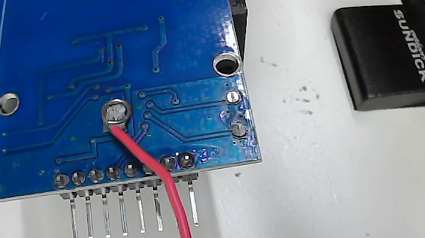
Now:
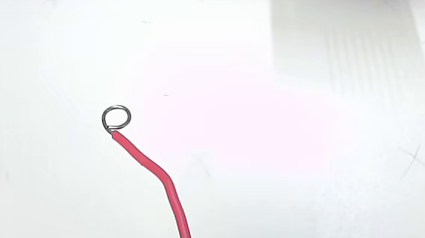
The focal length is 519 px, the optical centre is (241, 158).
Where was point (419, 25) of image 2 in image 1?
[222, 202]
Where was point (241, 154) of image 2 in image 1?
out of view
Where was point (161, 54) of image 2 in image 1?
out of view
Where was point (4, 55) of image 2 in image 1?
out of view
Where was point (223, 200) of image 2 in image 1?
out of view
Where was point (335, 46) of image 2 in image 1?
out of view
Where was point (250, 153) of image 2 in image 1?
out of view
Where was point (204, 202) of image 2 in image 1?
out of view
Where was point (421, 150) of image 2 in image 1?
out of view
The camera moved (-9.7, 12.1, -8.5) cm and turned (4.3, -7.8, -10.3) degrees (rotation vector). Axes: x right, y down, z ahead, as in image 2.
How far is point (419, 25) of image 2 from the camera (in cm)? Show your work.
Match in image 1: (222, 202)
Lens distortion: too large to triangulate
Estimated depth ≈ 30.0 cm
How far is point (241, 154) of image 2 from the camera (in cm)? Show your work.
Match in image 1: out of view, so can't triangulate
Estimated depth ≈ 26.5 cm
